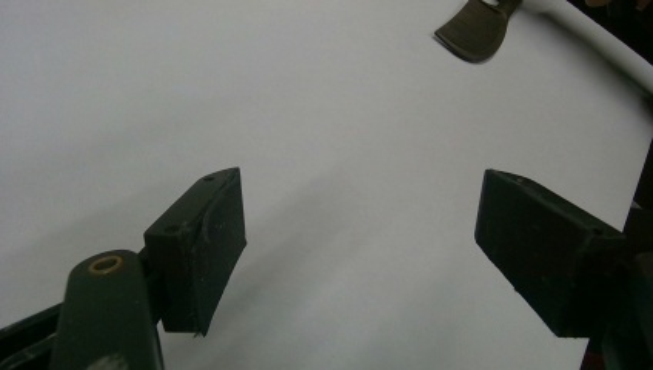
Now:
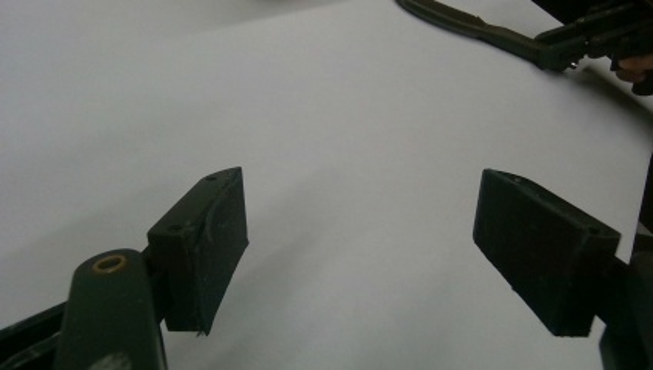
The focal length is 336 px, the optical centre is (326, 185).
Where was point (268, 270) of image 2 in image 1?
[270, 203]
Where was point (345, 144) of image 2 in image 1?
[347, 99]
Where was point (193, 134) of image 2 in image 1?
[202, 82]
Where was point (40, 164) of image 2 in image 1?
[62, 98]
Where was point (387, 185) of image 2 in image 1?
[386, 139]
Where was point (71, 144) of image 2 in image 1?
[89, 83]
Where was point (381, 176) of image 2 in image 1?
[380, 130]
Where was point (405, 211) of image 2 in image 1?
[403, 163]
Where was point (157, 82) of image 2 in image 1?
[169, 35]
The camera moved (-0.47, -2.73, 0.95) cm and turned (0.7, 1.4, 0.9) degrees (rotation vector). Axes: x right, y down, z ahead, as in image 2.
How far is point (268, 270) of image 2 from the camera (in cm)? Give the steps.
In image 1: (270, 203)
Lens distortion: small
With the camera's turn undone = (270, 203) rotated by (-0.7, -1.4, -0.9) degrees = (262, 208)
Shift in y = 208 - 270 = -62 px
Pixels from centre = 208 - 185 = 23 px
Depth = (focal length * move down - pixels from centre * move ahead) / shift = (336 * (-2.73) - 23 * 0.95) / (-62) = (-917.28 - 21.85) / (-62) = -939.13 / (-62) = 15.1 cm
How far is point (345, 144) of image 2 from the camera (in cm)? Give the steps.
In image 1: (347, 99)
Lens distortion: small
With the camera's turn undone = (347, 99) rotated by (-0.7, -1.4, -0.9) degrees = (337, 103)
Shift in y = 103 - 144 = -41 px
Pixels from centre = 103 - 185 = -82 px
Depth = (focal length * move down - pixels from centre * move ahead) / shift = (336 * (-2.73) - (-82) * 0.95) / (-41) = (-917.28 - (-77.9)) / (-41) = -839.38 / (-41) = 20.5 cm
